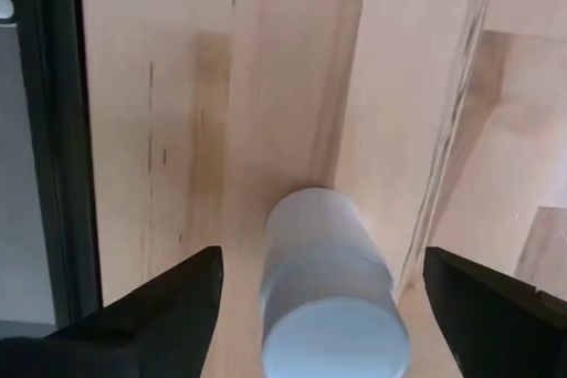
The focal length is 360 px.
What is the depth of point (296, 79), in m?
0.13
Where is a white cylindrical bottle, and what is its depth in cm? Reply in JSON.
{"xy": [328, 292], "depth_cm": 8.0}
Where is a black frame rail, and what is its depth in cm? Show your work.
Pixel: (51, 165)
Opposite edges: (35, 163), (90, 156)
Size in pixels = sqrt((90 - 35)^2 + (163 - 156)^2) = 55 px
Real size ≈ 2.2 cm
Depth = focal length * real size / size in pixels = 360 * 2.2 / 55 = 14.4 cm
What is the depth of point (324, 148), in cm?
14.0
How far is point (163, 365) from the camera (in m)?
0.07
